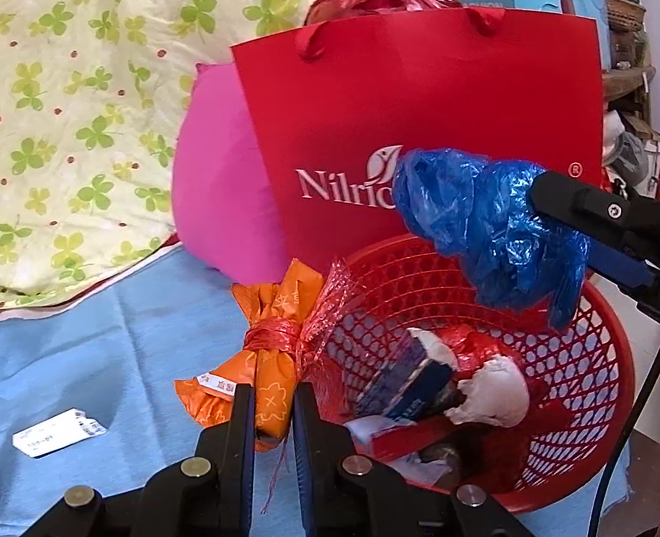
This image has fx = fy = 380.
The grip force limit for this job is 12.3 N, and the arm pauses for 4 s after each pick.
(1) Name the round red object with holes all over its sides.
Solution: A plastic basket
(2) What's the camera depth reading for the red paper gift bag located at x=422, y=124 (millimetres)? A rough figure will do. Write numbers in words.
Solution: Two hundred sixty-eight millimetres.
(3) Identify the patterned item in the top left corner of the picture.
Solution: It is a pale fabric cover, like a quilt, printed with green clovers.
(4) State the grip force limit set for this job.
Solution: 12.3 N
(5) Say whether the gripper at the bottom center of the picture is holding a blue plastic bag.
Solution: No, it is holding an orange bundle tied with red string.
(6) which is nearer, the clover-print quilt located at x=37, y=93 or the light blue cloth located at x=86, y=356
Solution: The light blue cloth.
